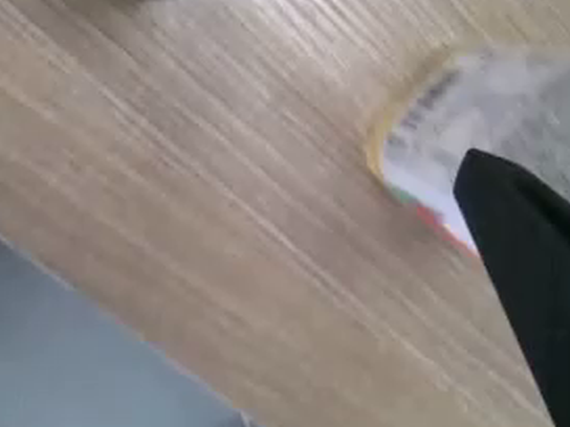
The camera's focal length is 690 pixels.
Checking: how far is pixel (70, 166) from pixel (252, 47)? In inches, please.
2.9 in

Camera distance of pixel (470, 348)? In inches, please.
11.3 in

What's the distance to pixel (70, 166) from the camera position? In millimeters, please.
228 mm

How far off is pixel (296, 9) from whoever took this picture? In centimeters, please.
23.4 cm

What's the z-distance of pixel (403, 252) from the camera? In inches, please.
10.6 in

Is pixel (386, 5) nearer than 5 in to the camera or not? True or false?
False

